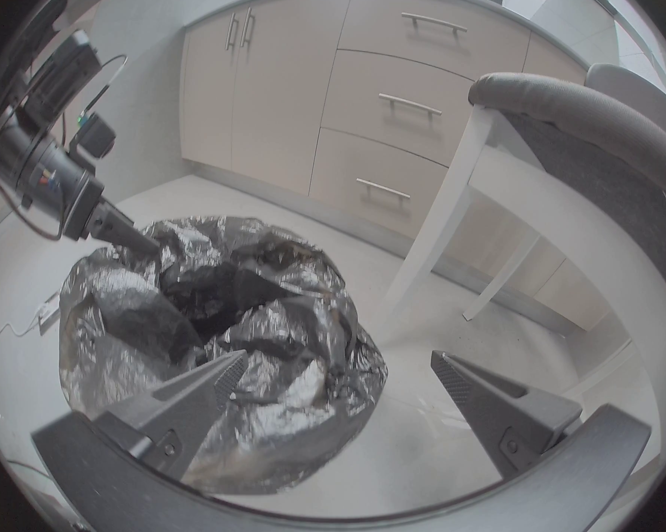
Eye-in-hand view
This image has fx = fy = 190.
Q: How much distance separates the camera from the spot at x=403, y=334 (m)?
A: ~0.43 meters
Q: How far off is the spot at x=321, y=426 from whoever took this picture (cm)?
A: ~8 centimeters
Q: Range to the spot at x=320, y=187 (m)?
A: ~0.59 meters
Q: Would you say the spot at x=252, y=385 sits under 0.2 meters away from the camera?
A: Yes
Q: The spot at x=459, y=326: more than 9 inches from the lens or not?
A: Yes
